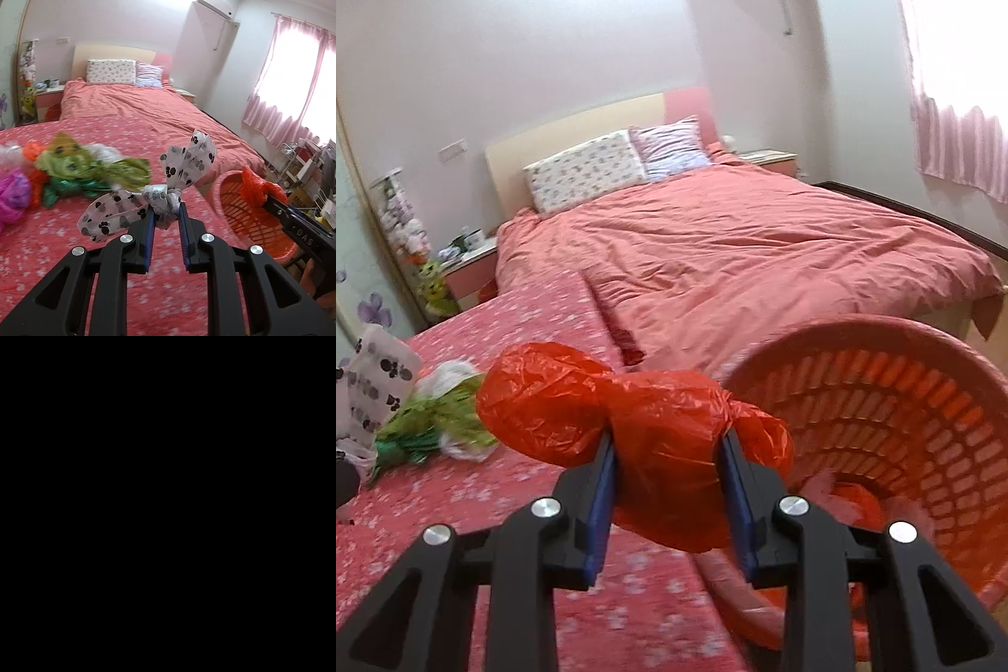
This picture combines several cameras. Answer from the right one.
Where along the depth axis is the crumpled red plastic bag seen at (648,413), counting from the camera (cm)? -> 10.8 cm
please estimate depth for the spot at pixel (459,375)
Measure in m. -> 0.306 m
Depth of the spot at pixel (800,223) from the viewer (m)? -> 1.157 m
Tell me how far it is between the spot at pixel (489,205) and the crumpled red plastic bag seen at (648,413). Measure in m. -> 2.516 m
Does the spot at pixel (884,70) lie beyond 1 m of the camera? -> Yes
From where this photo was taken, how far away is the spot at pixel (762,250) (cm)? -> 104.4 cm
